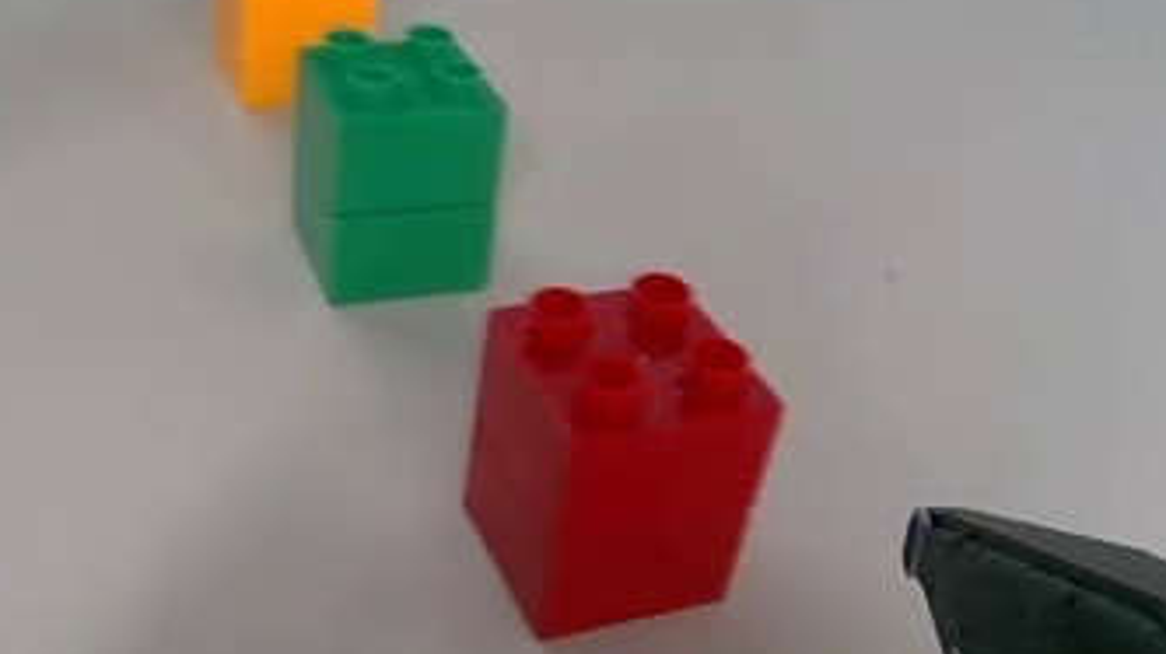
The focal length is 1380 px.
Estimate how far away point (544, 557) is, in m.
0.19
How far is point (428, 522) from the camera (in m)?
0.22
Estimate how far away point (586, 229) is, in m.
0.29
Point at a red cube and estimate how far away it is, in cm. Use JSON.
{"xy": [625, 431], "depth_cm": 17.6}
